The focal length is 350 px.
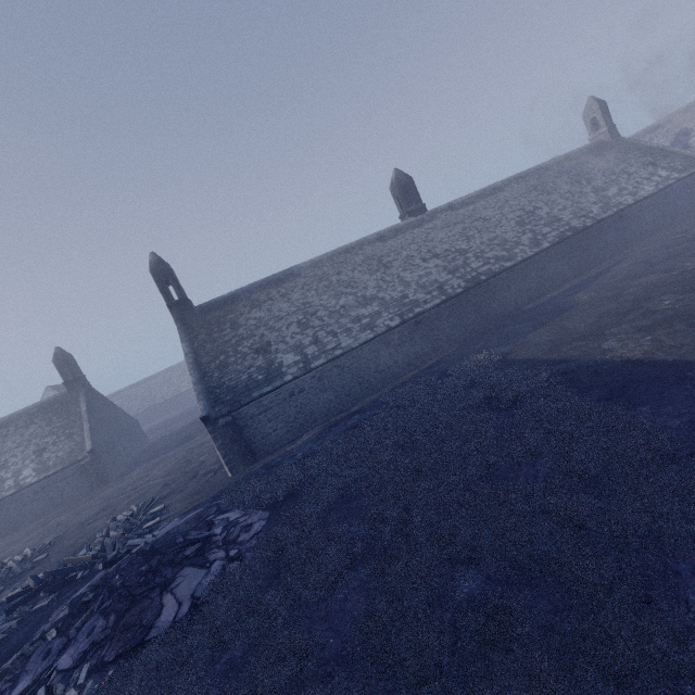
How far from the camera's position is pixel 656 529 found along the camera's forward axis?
16.7ft

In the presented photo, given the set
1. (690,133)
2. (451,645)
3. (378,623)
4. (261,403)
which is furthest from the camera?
(690,133)

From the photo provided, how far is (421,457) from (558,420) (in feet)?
11.8

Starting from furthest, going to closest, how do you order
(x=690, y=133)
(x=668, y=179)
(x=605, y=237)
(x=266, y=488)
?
1. (x=690, y=133)
2. (x=668, y=179)
3. (x=605, y=237)
4. (x=266, y=488)

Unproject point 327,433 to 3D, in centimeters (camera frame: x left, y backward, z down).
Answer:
(95, -1650, 410)

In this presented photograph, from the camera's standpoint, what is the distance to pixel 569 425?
27.4 feet

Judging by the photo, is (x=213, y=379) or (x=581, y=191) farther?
(x=581, y=191)

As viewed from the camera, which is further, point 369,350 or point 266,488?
point 369,350

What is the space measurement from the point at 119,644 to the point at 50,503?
28.0m

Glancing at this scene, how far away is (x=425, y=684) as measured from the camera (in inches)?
185

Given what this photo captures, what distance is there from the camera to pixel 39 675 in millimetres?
8539

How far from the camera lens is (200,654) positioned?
268 inches

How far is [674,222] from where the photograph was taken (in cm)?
2739

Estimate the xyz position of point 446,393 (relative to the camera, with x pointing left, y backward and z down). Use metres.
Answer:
(-3.98, -13.93, 1.85)

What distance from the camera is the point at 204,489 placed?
16.8 meters

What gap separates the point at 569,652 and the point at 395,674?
229 centimetres

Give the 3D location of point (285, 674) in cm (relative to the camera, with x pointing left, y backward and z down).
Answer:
(99, -550, 518)

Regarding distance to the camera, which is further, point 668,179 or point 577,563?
point 668,179

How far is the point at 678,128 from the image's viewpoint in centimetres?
3953

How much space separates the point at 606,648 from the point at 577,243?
1043 inches

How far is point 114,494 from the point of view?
24312mm

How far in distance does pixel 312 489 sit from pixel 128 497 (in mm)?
17025

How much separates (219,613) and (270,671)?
2270mm
